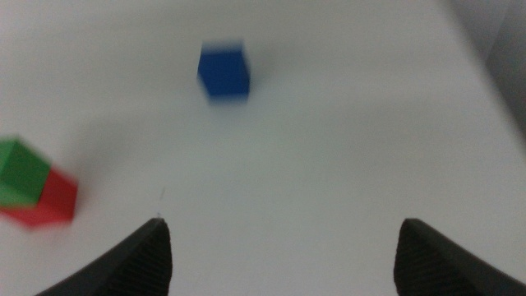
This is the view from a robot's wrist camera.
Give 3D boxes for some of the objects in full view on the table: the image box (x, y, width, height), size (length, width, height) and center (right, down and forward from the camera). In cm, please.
- blue block: [198, 46, 52, 54]; [5.4, 4.1, 4.9]; [-4.3, -8.5, 44.6] cm

